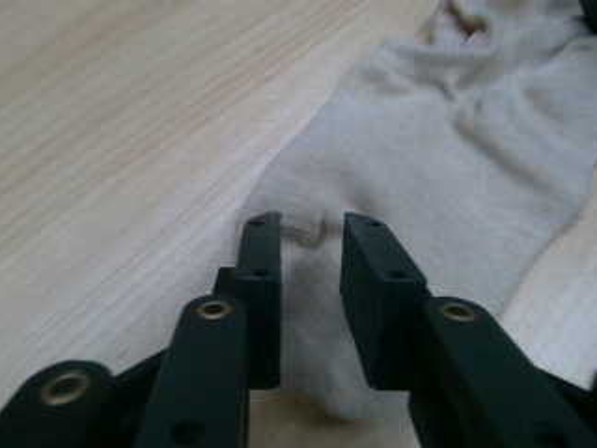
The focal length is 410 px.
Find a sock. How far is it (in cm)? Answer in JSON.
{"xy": [452, 144], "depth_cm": 13.5}
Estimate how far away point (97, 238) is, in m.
0.13
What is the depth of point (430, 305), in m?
0.07
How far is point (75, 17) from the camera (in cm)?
16.9
